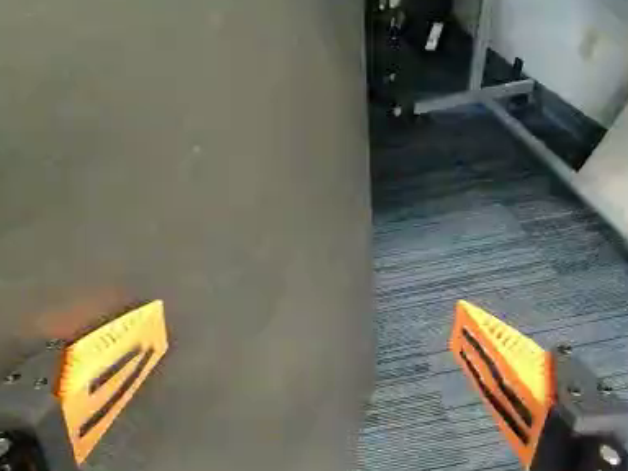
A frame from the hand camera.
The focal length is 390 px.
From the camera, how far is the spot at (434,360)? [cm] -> 103.3 centimetres or so.
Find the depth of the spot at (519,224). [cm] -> Looks like 131.7 centimetres.
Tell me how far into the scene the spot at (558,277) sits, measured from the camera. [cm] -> The depth is 116.4 centimetres.
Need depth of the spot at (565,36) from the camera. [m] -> Maybe 1.540 metres.
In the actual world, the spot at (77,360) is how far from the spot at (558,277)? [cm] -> Just about 130.2 centimetres.
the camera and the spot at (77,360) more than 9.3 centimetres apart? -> yes
